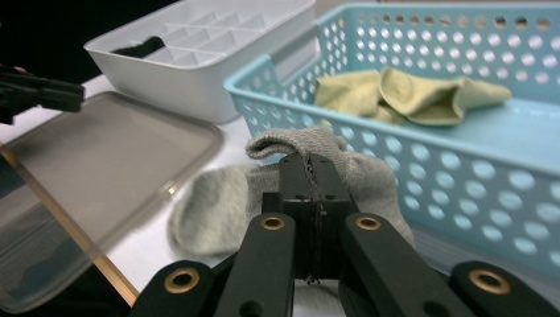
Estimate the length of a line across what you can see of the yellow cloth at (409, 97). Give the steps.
True size ≈ 15.7 cm
Edge pixels: (317, 86), (480, 106)
Size in pixels = sqrt((480 - 317)^2 + (106 - 86)^2) = 164 px
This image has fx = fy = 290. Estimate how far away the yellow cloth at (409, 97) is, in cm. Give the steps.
Distance = focal length * true size / size in pixels = 290 * 15.7 / 164 = 27.8 cm
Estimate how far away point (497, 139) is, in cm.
24.5
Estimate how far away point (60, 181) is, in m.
0.321
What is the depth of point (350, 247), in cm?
6.7
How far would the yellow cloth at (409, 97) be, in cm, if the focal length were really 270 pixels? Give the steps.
Distance = focal length * true size / size in pixels = 270 * 15.7 / 164 = 25.8 cm
